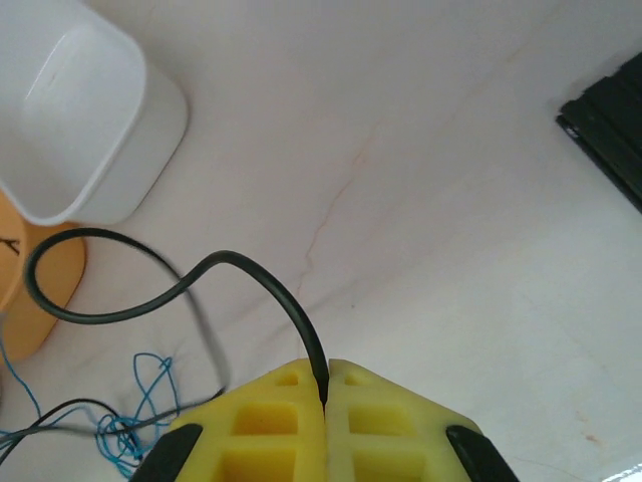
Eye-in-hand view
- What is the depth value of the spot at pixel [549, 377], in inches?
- Approx. 8.6 in.
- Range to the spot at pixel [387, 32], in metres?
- Approx. 0.285 m.
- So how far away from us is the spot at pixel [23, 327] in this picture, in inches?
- Approx. 13.1 in.
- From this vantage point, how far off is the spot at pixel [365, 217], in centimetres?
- Approx. 27.3 cm.
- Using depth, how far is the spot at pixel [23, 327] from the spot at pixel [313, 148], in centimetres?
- Approx. 28.9 cm.
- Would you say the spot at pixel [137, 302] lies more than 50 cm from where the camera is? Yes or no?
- No.
